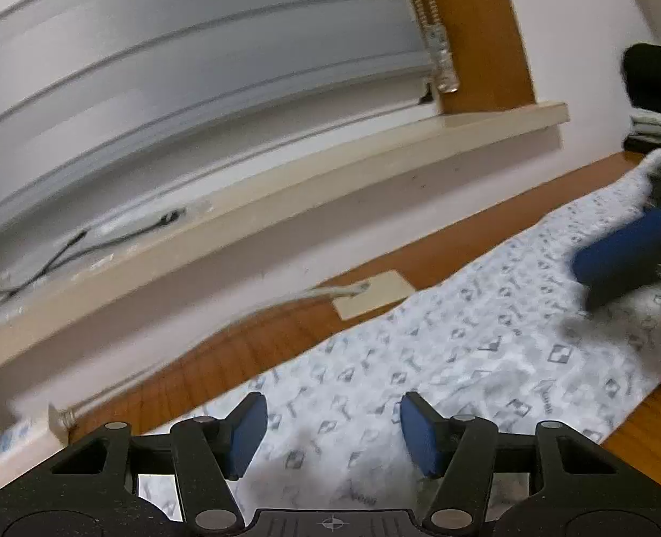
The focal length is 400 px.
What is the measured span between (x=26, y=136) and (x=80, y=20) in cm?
12.9

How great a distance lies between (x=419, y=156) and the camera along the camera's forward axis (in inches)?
14.35

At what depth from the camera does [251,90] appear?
388 mm

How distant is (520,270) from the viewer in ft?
0.99

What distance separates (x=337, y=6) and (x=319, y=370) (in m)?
0.40

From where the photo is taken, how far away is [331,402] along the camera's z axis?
230 millimetres

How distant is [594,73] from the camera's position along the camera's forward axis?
0.50m

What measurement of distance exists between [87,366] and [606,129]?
2.617 ft

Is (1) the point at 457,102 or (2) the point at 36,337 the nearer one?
(2) the point at 36,337

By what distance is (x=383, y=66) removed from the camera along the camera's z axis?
1.428 ft

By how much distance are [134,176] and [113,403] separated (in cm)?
22.6

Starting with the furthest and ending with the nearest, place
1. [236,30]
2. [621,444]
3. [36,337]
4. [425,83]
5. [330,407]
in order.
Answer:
[425,83], [236,30], [36,337], [330,407], [621,444]

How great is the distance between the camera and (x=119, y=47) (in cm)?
31.8

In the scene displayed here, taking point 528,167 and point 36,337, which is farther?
point 528,167

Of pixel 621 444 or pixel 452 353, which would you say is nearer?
pixel 621 444

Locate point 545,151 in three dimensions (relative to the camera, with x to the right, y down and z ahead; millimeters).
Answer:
(294, -168, 486)

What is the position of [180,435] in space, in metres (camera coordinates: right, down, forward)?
(-0.039, 0.042, 0.092)

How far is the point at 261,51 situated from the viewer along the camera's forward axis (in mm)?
380

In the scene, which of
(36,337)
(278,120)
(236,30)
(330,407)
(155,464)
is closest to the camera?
(155,464)

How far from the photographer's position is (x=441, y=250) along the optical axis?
393 mm

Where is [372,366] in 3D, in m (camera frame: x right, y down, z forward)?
(0.026, 0.061, 0.250)

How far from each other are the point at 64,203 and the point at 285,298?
25.4cm

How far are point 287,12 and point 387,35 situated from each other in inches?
5.00
